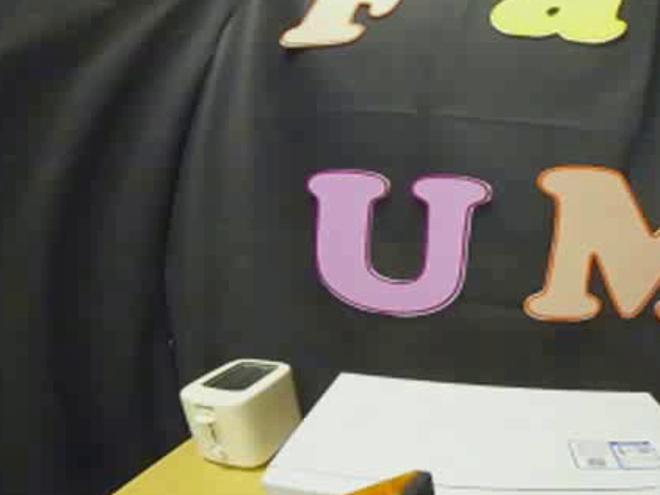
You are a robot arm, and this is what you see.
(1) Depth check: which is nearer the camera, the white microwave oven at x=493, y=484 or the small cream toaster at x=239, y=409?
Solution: The white microwave oven is nearer the lens.
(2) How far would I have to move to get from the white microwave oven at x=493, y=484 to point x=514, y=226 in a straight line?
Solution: Close to 47.2 centimeters.
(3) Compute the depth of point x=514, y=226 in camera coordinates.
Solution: Close to 71.4 centimeters.
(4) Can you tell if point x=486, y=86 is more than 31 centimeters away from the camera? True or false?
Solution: True
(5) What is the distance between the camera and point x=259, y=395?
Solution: The depth is 76.7 centimeters.
